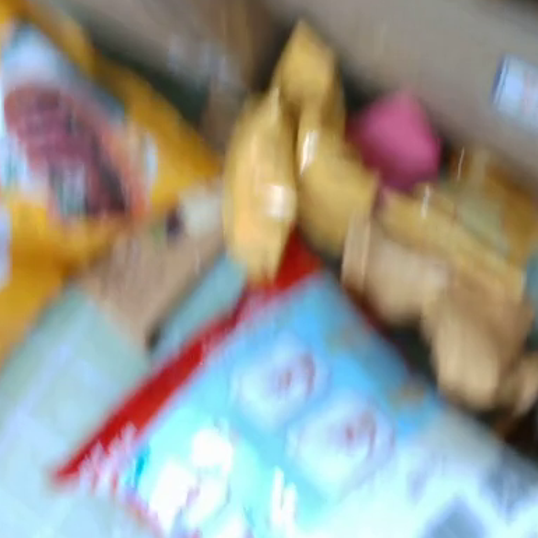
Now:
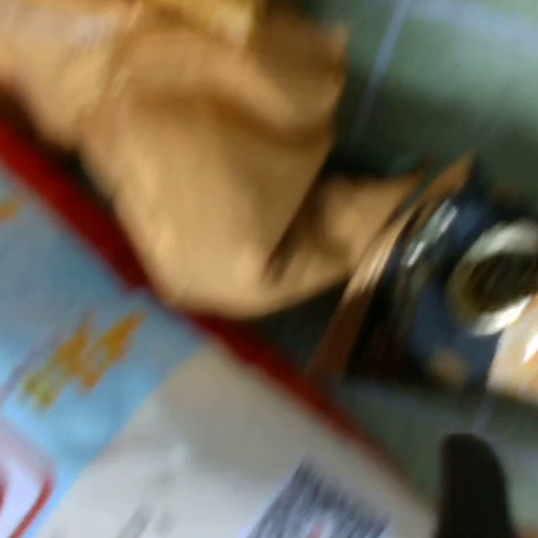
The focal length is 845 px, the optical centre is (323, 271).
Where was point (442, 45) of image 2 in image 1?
out of view
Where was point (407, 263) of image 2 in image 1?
out of view
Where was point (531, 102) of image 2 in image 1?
out of view
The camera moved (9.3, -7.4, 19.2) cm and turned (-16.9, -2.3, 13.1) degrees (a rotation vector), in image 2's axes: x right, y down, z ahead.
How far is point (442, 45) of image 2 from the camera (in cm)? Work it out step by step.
In image 1: out of view, so can't triangulate
Depth by eye ≈ 18.9 cm
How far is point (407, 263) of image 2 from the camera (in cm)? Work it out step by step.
In image 1: out of view, so can't triangulate
Depth by eye ≈ 17.1 cm
